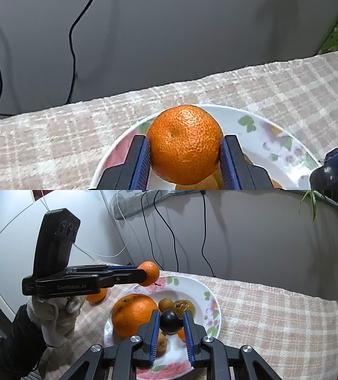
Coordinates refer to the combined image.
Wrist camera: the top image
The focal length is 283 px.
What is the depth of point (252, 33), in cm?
59.5
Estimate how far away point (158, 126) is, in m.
0.124
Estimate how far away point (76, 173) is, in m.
0.174
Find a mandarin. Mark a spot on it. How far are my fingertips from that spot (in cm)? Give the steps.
Where the fingertips would meet: pixel (185, 144), depth ≈ 13.1 cm
Mandarin: pixel (185, 143), depth ≈ 11.6 cm
Ahead = object depth − fingertip depth = 11.6 − 13.1 = -1.5 cm
Right of the fingertips ≈ 0.0 cm
Down from the fingertips ≈ -0.4 cm
Straight-line distance = √(ahead² + right² + down²) = √((-1.5)² + 0.0² + (-0.4)²) = 1.6 cm
